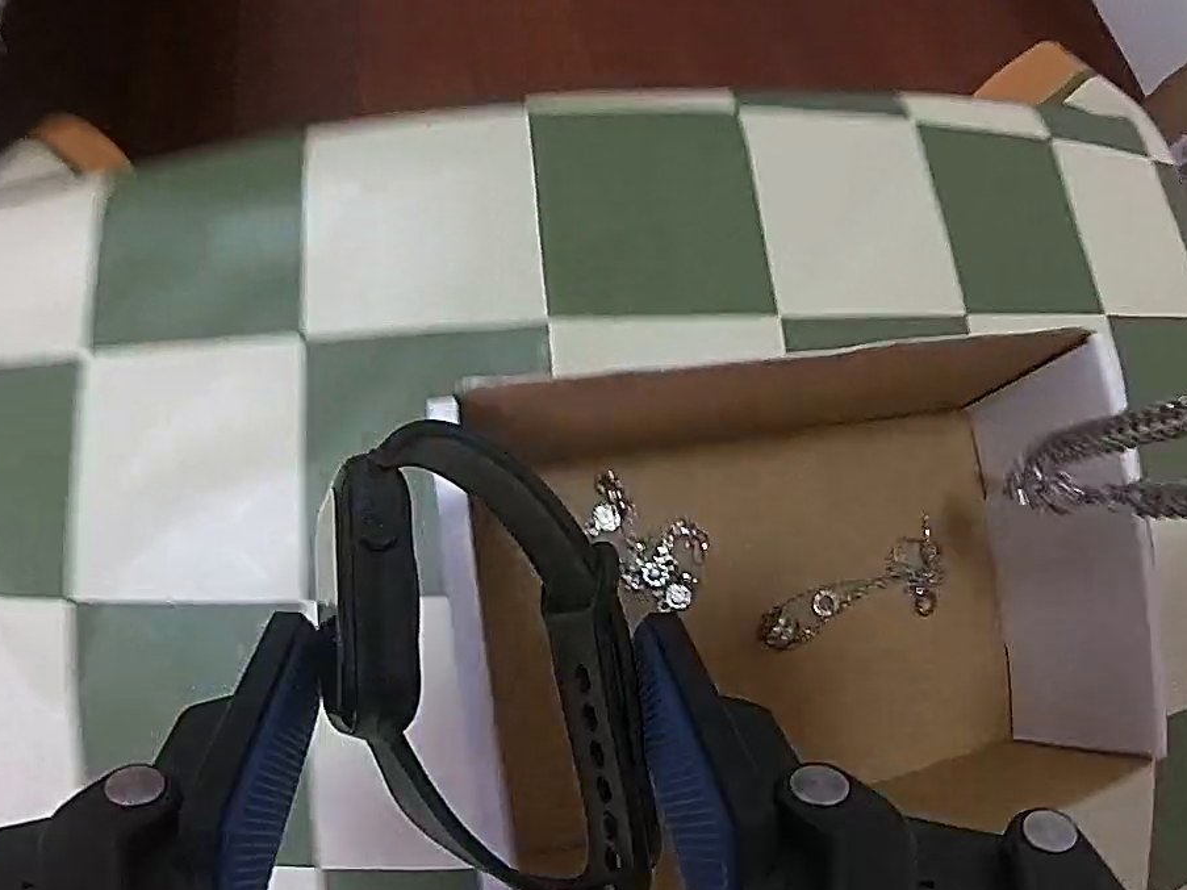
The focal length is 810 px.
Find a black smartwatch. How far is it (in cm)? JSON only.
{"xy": [375, 663], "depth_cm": 10.1}
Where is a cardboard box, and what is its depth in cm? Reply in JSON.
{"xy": [1003, 705], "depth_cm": 21.2}
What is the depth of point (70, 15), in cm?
81.6
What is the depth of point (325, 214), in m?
0.254
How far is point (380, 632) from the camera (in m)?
0.101
